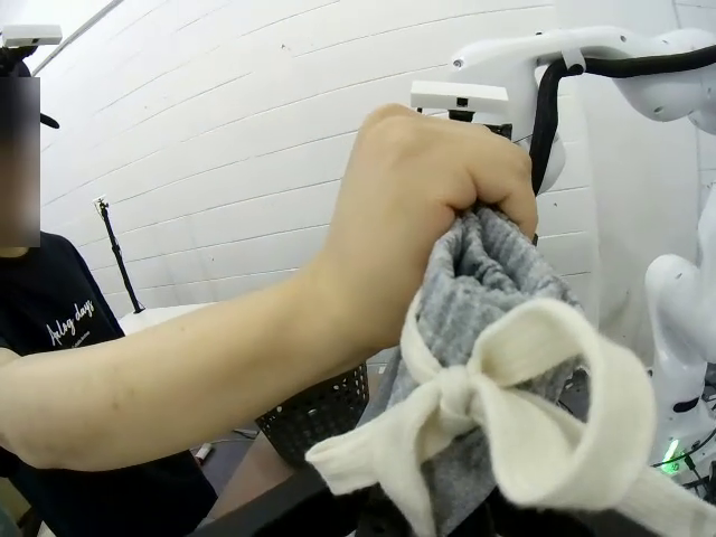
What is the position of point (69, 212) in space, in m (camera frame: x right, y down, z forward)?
(-1.996, -0.425, 2.299)

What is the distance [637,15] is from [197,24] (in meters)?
2.067

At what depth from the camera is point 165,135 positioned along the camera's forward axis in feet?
6.314

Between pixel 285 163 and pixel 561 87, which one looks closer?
pixel 561 87

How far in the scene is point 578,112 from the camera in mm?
1382

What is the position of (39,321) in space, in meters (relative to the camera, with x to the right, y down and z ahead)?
(-0.418, 0.064, 0.414)

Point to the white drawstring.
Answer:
(526, 392)

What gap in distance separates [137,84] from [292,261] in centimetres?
134.2

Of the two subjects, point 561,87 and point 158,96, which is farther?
point 158,96

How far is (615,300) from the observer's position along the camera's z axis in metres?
1.637

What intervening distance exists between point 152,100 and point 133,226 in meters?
0.770

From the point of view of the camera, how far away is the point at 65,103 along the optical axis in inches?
77.55

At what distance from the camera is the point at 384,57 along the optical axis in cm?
157.8

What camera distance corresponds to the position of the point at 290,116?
1756 mm

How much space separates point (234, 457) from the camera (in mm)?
1960

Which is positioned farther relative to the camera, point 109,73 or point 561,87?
point 109,73

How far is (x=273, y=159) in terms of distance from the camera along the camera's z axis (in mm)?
1841

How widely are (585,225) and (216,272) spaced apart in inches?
73.73
